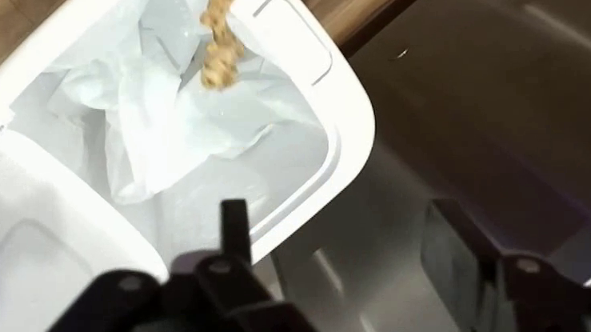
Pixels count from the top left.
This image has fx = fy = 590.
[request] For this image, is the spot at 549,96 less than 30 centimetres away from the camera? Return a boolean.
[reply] false
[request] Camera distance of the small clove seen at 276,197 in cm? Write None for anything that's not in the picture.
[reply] None
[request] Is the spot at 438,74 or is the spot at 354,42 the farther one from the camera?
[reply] the spot at 354,42
